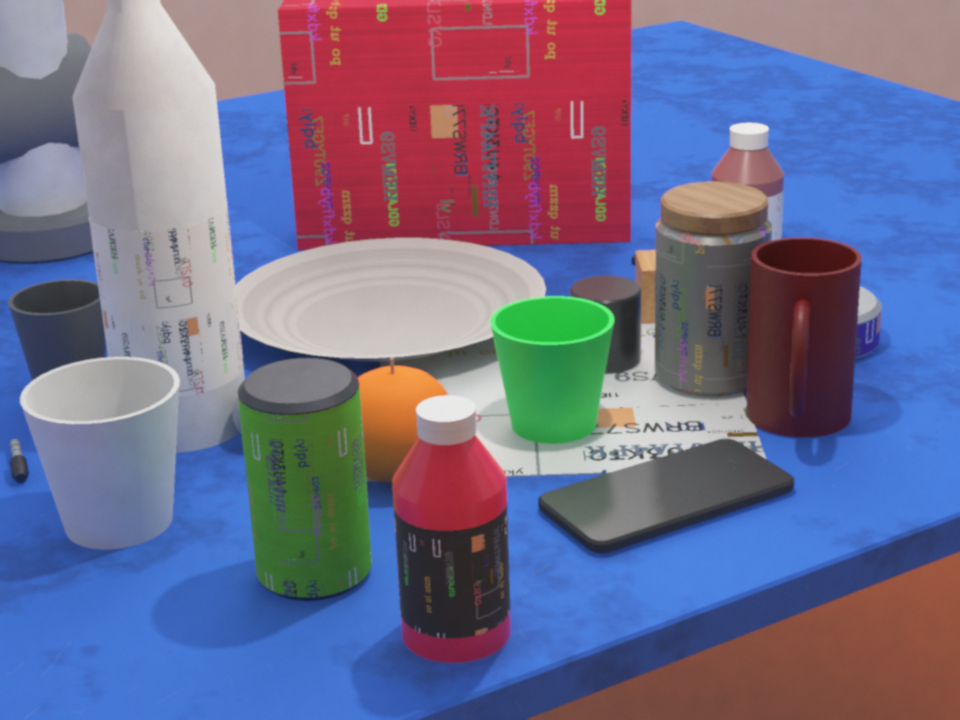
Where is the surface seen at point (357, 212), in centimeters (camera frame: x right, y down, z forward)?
(-10.5, -12.7, 141.9)

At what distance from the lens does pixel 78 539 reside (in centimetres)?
98.1

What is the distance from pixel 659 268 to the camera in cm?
112.2

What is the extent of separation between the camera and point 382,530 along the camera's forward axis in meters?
0.988

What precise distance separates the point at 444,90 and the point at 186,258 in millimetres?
401

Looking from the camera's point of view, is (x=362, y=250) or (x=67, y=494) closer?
(x=67, y=494)

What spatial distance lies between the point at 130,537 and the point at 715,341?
0.407 metres

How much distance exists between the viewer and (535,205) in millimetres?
1413

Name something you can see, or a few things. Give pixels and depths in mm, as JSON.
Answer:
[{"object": "cup", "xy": [59, 329], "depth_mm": 1123}, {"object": "plate", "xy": [382, 298], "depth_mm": 1313}]

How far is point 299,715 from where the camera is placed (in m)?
0.823

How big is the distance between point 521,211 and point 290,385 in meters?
0.562

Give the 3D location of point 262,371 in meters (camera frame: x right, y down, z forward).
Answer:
(-0.119, 0.006, 0.908)

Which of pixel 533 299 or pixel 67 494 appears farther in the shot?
pixel 533 299

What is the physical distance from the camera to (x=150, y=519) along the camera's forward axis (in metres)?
0.980

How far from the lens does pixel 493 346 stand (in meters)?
1.229

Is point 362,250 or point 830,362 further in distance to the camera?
point 362,250

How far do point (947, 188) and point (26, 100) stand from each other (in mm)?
827

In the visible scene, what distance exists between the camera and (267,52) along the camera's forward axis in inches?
132.82
